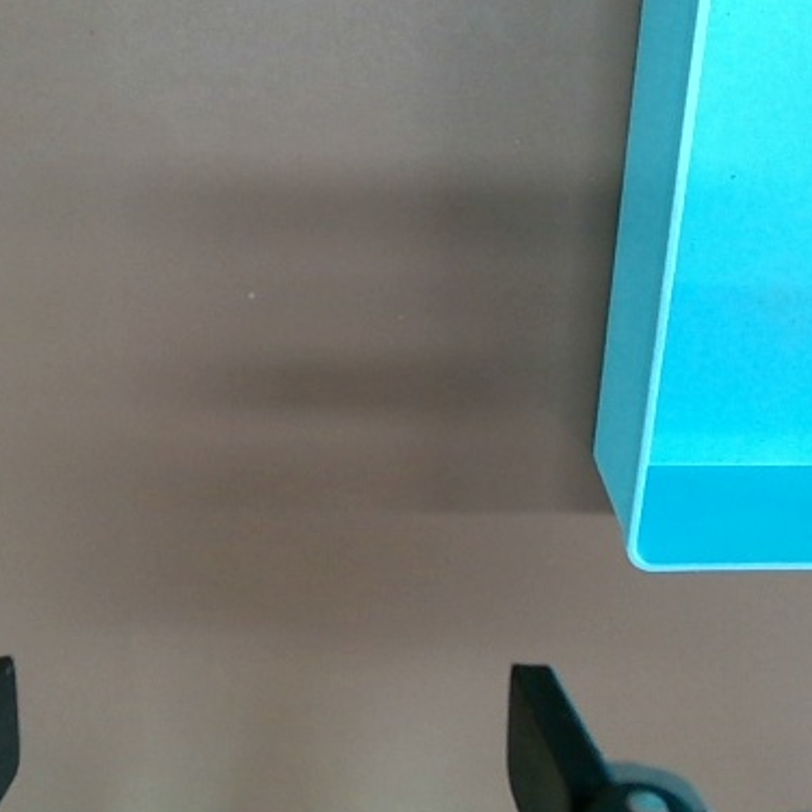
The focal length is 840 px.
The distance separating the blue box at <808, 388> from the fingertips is 45 cm.
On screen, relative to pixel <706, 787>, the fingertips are higher.
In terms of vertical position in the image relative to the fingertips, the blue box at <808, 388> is further up.
